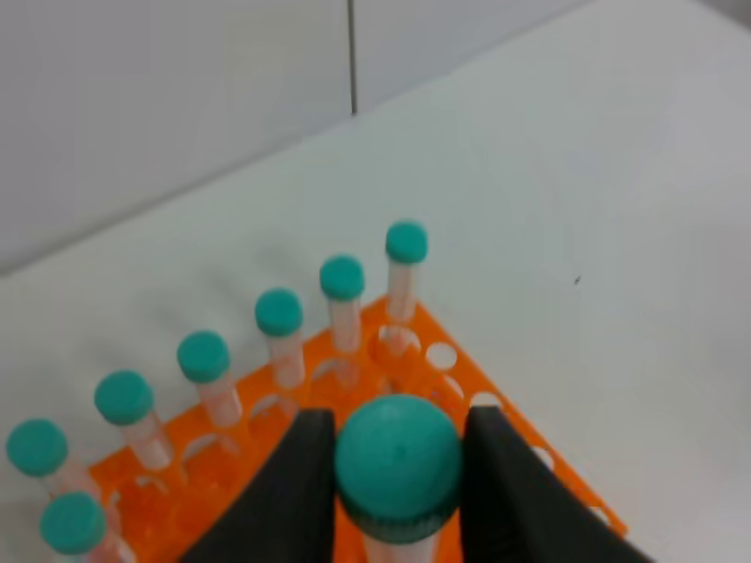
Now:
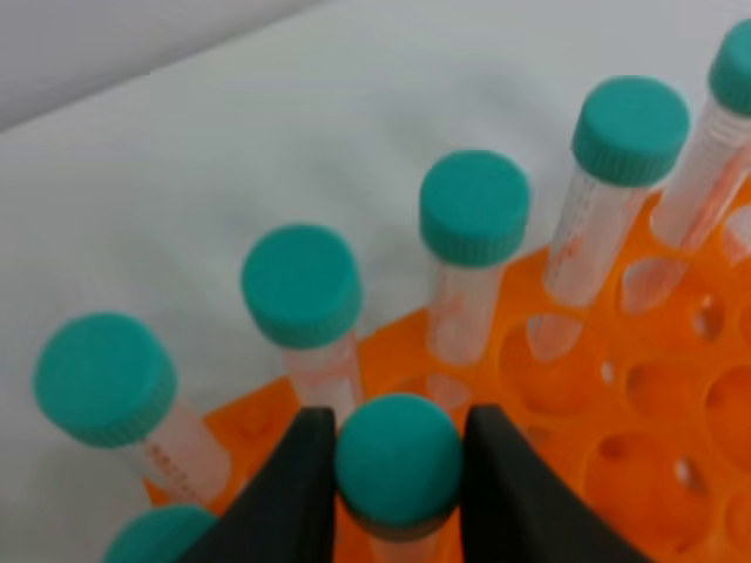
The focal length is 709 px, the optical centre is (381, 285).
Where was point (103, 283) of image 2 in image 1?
[19, 413]
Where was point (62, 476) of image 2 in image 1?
[2, 535]
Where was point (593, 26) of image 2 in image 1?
[340, 213]
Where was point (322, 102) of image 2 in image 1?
[162, 277]
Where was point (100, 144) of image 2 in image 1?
[10, 319]
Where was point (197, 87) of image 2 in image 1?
[76, 273]
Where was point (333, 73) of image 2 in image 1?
[170, 256]
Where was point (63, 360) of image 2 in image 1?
[19, 460]
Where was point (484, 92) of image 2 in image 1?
[269, 262]
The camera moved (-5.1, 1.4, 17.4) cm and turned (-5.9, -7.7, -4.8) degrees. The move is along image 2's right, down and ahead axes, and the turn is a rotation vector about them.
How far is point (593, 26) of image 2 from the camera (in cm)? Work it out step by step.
In image 1: (340, 213)
Lens distortion: small
Corrected for the turn = (340, 213) rotated by (5.9, 7.7, 4.8) degrees = (445, 139)
Shift in x = 445 - 593 = -148 px
Pixels from centre = 445 - 381 = 64 px
Depth = (focal length * move right - pixels from centre * move ahead) / shift = (709 * (-5.1) - 64 * 17.4) / (-148) = (-3615.9 - 1113.6) / (-148) = -4729.5 / (-148) = 32.0 cm
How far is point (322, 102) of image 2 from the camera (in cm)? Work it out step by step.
In image 1: (162, 277)
Lens distortion: small
Corrected for the turn = (162, 277) rotated by (5.9, 7.7, 4.8) degrees = (266, 191)
Shift in y = 191 - 102 = 89 px
Pixels from centre = 191 - 285 = -94 px
Depth = (focal length * move down - pixels from centre * move ahead) / shift = (709 * 1.4 - (-94) * 17.4) / 89 = (992.6 - (-1635.6)) / 89 = 2628.2 / 89 = 29.5 cm
